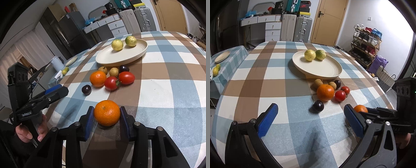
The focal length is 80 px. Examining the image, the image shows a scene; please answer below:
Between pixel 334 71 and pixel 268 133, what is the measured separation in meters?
0.336

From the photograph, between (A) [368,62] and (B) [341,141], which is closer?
(B) [341,141]

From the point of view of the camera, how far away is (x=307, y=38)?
178.4 centimetres

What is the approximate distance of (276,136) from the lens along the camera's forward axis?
0.397 ft

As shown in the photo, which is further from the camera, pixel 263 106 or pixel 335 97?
pixel 335 97

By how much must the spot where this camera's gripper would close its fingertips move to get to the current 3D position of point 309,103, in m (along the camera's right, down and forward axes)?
(-0.004, 0.023, 0.073)

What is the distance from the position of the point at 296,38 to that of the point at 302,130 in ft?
6.388

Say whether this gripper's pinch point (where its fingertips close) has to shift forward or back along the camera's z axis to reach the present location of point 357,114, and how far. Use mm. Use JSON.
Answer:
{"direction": "back", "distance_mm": 51}

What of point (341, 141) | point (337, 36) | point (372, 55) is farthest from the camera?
point (337, 36)

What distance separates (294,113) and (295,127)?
33 millimetres

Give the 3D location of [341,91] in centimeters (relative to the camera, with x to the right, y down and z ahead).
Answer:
(8.9, 3.1, 21.9)

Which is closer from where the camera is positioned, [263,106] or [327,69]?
[263,106]

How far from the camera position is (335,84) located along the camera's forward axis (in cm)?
24.6

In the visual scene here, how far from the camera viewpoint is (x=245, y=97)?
16.1cm

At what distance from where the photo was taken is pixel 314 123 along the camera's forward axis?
16.3 centimetres

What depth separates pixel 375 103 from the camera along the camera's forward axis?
251 millimetres

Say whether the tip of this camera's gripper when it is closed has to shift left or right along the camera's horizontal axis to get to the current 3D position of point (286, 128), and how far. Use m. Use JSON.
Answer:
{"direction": "left", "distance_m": 0.051}

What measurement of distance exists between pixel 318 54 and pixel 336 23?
2.925 meters

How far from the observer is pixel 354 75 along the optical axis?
382 millimetres

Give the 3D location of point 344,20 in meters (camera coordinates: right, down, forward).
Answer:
(1.333, -2.372, 2.239)

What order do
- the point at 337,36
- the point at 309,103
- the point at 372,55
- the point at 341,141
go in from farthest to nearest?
the point at 337,36
the point at 372,55
the point at 309,103
the point at 341,141

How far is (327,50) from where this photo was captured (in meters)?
0.584

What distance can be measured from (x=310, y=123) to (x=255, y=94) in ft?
0.536

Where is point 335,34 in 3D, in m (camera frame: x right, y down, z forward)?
(0.963, -1.825, 2.621)

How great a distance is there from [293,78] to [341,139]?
9.17 inches

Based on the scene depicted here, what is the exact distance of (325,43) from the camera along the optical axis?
9.244ft

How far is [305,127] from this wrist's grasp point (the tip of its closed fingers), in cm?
7.0
